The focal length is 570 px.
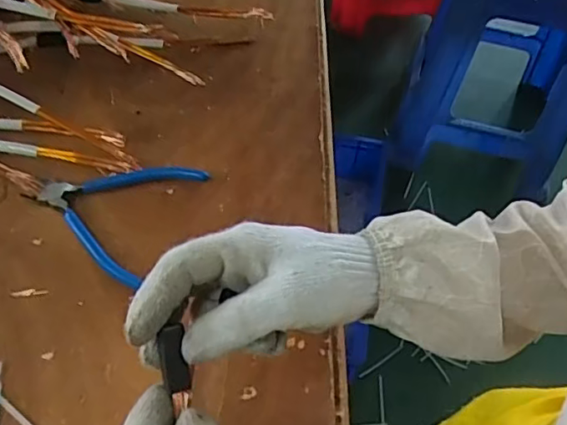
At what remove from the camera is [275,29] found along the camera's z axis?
1.994 ft

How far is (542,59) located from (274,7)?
46.91 inches

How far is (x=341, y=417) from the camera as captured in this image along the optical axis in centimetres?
42.8

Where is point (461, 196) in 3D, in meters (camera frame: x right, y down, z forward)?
(0.449, -0.040, 1.429)

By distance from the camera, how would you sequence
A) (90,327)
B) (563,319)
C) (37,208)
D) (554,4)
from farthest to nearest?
1. (554,4)
2. (37,208)
3. (90,327)
4. (563,319)

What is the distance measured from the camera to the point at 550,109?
4.189 ft

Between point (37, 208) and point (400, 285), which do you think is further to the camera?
point (37, 208)

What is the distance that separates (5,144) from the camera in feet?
1.661

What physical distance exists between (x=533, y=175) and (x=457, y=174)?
0.198 meters

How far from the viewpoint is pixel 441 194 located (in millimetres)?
1426

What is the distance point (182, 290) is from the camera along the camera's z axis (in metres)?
0.312

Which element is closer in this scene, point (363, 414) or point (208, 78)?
point (208, 78)

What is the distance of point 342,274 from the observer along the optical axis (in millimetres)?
324

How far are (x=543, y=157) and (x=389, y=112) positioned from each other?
0.464 m

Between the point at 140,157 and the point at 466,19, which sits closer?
the point at 140,157

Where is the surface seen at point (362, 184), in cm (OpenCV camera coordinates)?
(19.4, -7.0, 139.1)

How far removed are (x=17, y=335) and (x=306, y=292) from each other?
24.5 cm

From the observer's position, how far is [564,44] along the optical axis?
1480mm

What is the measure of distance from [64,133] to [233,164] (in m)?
0.151

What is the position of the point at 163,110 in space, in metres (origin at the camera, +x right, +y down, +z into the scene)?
(-0.116, -0.099, 0.553)

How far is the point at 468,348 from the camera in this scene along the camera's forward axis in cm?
36.8

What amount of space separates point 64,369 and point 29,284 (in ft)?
0.254

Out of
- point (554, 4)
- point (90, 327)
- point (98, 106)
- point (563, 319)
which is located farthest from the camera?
point (554, 4)
